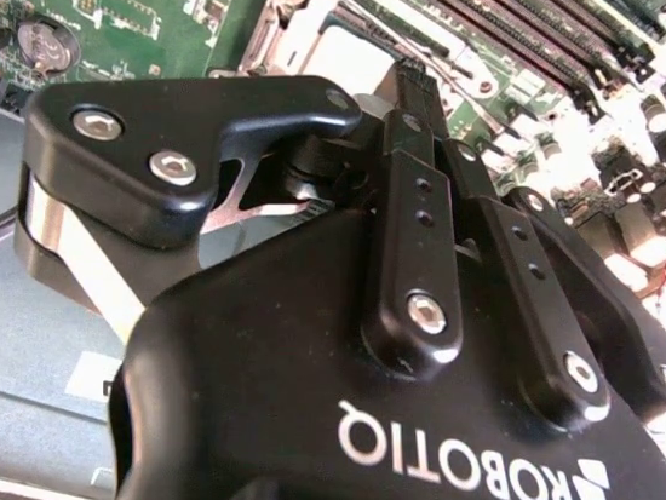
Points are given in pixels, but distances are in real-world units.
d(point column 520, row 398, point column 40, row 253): 8.1 centimeters
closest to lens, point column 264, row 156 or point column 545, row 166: point column 264, row 156
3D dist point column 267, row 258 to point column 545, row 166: 18.2 centimeters
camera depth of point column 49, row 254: 8.4 centimeters
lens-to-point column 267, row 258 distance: 6.9 centimeters
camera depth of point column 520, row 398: 6.6 centimeters
